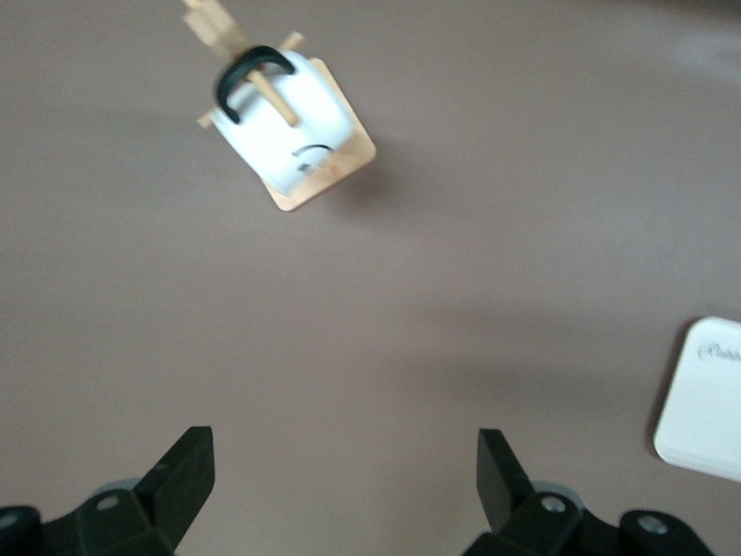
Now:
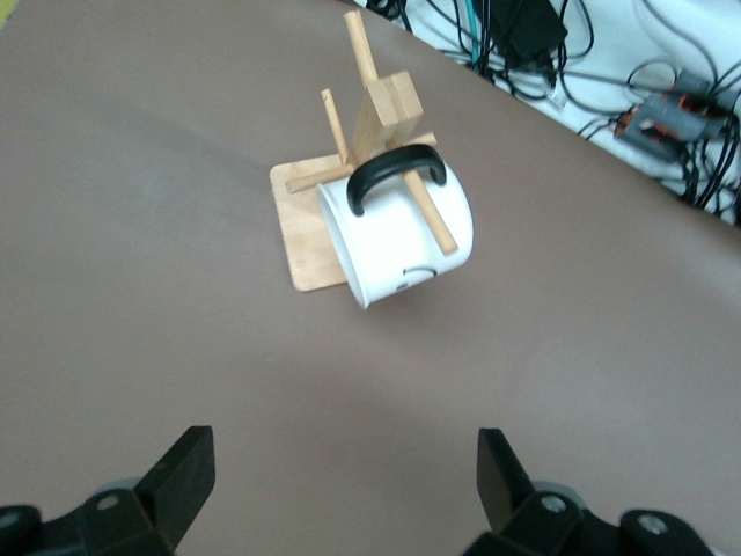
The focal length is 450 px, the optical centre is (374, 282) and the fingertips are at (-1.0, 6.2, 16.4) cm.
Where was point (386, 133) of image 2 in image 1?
[220, 50]
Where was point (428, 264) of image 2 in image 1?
[312, 142]
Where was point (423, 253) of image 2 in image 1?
[302, 135]
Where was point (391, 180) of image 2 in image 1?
[249, 85]
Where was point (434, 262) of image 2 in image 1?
[318, 138]
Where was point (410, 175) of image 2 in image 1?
[253, 76]
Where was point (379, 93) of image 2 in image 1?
[197, 20]
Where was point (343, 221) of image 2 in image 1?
[230, 133]
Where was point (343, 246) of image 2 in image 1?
[244, 153]
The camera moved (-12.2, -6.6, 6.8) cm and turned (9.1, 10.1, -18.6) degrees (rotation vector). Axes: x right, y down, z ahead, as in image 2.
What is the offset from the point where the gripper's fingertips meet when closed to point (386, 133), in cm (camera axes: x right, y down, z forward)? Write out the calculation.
Same point in image 1: (220, 50)
Lens distortion: small
With the camera's turn undone = (220, 50) rotated by (-9.1, -10.1, 18.6) degrees = (214, 74)
Shift in x = 214 - 386 = -172 px
Pixels from centre = 214 - 374 = -160 px
Depth = (focal length * move right - pixels from centre * move ahead) / shift = (450 * (-12.2) - (-160) * 6.8) / (-172) = (-5490 - (-1088)) / (-172) = -4402 / (-172) = 25.6 cm
Right of the camera = (x - centre x) * depth / focal length = (386 - 374) * 25.6 / 450 = 0.7 cm
Down from the camera = (y - centre y) * depth / focal length = (133 - 282) * 25.6 / 450 = -8.5 cm
Offset = (right, down, depth) - fingertips = (0.7, -8.5, 25.6) - (-1.0, 6.2, 16.4) = (1.7, -14.7, 9.2) cm
Is that point where the fingertips would close? no
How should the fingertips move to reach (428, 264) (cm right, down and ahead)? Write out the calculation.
Same point in image 1: (312, 142)
Lens distortion: small
With the camera's turn undone = (312, 142) rotated by (-9.1, -10.1, 18.6) degrees = (271, 188)
Shift in x = 271 - 428 = -157 px
Pixels from centre = 271 - 374 = -103 px
Depth = (focal length * move right - pixels from centre * move ahead) / shift = (450 * (-12.2) - (-103) * 6.8) / (-157) = (-5490 - (-700.4)) / (-157) = -4789.6 / (-157) = 30.5 cm
Right of the camera = (x - centre x) * depth / focal length = (428 - 374) * 30.5 / 450 = 3.7 cm
Down from the camera = (y - centre y) * depth / focal length = (264 - 282) * 30.5 / 450 = -1.2 cm
Offset = (right, down, depth) - fingertips = (3.7, -1.2, 30.5) - (-1.0, 6.2, 16.4) = (4.7, -7.4, 14.1) cm
Is that point where the fingertips would close? no
